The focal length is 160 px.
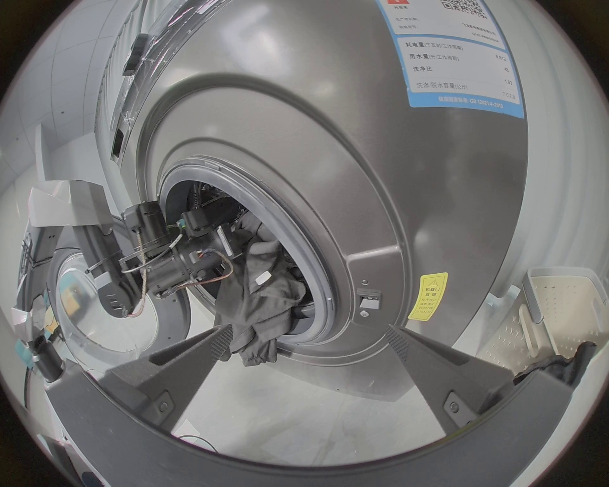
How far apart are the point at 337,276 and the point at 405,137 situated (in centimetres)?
11.3

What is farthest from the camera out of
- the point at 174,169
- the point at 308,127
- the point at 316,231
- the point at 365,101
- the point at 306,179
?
the point at 174,169

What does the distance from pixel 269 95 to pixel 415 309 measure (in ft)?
0.605

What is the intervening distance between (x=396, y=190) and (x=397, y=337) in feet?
0.281

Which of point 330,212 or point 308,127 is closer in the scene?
point 308,127

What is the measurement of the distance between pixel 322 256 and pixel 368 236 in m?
0.044

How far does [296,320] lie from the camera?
0.293 meters

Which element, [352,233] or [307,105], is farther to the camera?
[352,233]

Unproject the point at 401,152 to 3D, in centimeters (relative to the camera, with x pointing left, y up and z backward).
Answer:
(-4.7, 4.5, -6.8)

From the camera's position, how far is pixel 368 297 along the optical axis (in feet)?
0.442

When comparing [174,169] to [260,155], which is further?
[174,169]

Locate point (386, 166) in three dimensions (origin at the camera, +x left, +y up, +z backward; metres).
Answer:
(-0.042, 0.040, -0.075)

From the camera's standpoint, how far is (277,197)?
119 millimetres

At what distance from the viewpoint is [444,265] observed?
0.283ft

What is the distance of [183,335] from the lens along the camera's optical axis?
1.118 feet

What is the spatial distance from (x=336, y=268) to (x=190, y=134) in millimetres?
185

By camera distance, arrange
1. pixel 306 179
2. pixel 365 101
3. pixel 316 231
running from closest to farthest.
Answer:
pixel 365 101, pixel 306 179, pixel 316 231

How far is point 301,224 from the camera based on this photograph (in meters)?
0.124

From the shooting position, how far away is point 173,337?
32.6 centimetres

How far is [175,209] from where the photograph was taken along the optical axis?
0.226m

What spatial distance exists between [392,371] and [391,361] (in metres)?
0.039

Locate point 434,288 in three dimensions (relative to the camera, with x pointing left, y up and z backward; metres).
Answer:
(-0.093, -0.032, -0.097)

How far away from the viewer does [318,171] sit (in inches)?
3.74
